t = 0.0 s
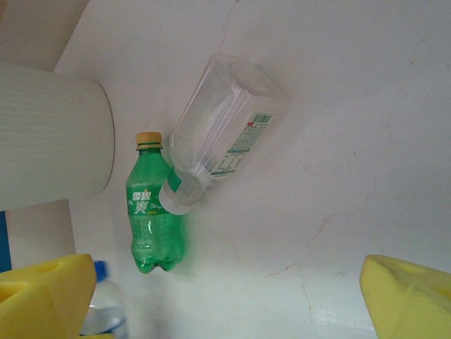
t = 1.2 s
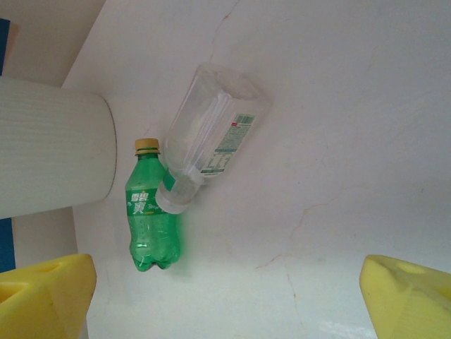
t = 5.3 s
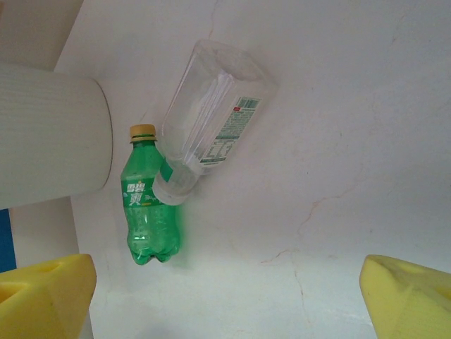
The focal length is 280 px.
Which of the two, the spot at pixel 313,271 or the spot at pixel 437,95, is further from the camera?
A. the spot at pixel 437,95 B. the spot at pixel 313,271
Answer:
B
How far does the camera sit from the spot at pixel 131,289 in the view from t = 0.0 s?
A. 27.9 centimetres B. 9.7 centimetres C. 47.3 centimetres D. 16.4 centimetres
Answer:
C
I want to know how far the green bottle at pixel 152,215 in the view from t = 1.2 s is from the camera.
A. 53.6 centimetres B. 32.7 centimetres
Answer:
B
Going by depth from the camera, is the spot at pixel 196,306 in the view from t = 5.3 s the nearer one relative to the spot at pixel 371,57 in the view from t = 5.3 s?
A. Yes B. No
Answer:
B
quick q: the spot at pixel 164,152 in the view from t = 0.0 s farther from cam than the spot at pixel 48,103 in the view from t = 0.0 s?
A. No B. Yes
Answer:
A
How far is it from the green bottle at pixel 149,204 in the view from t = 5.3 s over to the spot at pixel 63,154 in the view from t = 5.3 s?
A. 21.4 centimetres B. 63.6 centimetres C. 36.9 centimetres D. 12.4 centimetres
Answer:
A
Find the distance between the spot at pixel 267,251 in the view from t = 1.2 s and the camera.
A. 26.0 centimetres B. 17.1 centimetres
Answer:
A
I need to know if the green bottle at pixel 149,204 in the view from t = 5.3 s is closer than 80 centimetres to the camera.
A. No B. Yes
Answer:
B
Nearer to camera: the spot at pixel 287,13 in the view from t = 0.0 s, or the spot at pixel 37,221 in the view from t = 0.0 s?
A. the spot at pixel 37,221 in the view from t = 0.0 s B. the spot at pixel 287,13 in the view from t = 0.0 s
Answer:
B
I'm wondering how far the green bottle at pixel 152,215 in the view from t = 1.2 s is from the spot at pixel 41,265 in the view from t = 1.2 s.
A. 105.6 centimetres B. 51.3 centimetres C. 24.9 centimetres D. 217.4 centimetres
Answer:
C
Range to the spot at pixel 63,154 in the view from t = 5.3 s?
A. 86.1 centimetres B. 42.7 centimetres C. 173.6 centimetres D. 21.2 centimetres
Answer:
B
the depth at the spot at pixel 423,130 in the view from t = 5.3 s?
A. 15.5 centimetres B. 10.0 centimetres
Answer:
A
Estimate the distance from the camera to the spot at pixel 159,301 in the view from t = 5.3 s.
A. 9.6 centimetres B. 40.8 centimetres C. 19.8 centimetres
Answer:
B
